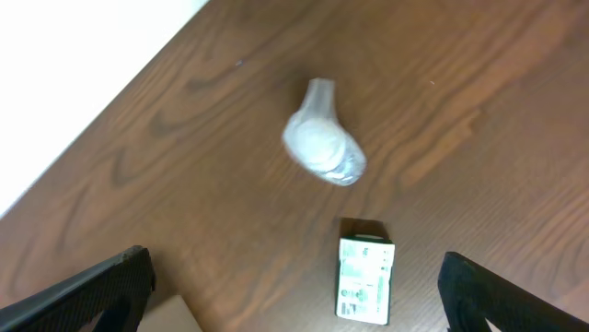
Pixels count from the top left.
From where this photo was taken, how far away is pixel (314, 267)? 14.0 in
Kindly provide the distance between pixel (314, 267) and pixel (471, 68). 11.4 in
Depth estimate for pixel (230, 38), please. 15.3 in
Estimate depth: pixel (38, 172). 16.8 in
